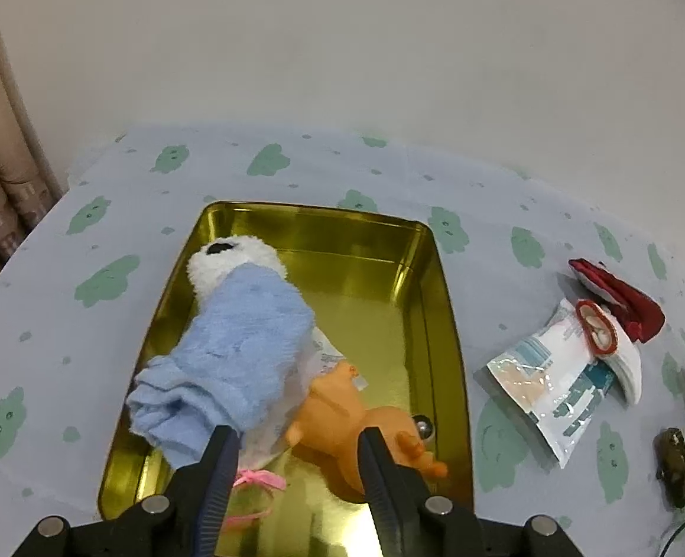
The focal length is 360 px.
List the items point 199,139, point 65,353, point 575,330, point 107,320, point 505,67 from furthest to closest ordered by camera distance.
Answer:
point 199,139
point 505,67
point 575,330
point 107,320
point 65,353

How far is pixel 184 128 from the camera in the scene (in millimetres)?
465

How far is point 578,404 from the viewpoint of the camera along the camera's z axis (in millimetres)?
219

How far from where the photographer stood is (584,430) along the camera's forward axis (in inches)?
9.09

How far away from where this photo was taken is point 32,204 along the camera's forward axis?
517mm

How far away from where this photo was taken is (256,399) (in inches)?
5.84

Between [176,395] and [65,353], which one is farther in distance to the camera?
[65,353]

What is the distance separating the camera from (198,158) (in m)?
0.41

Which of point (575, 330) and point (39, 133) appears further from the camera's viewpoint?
point (39, 133)

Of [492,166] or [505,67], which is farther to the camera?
[492,166]

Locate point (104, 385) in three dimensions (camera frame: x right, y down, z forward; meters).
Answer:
(-0.163, 0.069, 0.205)

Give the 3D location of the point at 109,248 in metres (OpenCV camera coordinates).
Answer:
(-0.220, -0.037, 0.297)

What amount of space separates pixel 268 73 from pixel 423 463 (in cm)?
46.4

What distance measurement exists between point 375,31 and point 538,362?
1.288ft

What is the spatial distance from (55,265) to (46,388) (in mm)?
143

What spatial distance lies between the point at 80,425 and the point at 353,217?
0.25 metres

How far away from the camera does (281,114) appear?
461 mm

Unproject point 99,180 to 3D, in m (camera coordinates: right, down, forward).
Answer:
(-0.298, -0.138, 0.377)

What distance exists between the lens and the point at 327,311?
0.28 metres

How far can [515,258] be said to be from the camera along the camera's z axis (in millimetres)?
354

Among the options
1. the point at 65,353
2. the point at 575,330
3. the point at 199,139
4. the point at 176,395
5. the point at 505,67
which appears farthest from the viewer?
the point at 199,139

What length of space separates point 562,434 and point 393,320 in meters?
0.16

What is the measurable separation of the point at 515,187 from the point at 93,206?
1.727ft
